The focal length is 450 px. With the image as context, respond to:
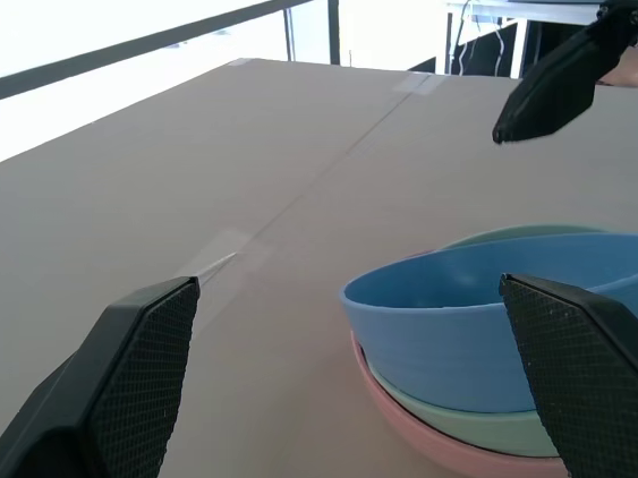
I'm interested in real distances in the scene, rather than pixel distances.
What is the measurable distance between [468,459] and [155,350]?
0.154m

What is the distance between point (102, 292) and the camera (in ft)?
1.144

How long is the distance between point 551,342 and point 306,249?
0.298 m

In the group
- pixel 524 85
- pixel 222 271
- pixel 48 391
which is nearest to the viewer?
pixel 48 391

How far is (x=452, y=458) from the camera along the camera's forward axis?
0.184 metres

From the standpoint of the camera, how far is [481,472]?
18.1cm

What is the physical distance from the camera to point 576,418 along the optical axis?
7.5cm

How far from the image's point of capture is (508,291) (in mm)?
101

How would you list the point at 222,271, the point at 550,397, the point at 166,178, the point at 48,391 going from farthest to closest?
the point at 166,178
the point at 222,271
the point at 550,397
the point at 48,391

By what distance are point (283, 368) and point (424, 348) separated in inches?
5.15

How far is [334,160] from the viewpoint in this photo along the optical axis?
1.684 feet

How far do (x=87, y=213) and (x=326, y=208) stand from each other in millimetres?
247

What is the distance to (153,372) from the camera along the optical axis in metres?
0.073

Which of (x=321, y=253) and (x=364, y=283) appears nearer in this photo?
(x=364, y=283)

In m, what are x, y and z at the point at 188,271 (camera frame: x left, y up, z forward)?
(0.106, -0.027, 0.362)

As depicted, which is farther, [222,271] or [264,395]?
[222,271]

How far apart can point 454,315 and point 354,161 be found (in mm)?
373

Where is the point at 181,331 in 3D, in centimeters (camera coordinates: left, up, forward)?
(2.8, -1.9, 9.0)

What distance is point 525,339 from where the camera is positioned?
93 millimetres

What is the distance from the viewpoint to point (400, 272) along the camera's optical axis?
9.38 inches

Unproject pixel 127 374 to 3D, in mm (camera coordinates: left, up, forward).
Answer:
(28, -20, 64)

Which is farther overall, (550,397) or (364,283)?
(364,283)

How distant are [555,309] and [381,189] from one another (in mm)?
376
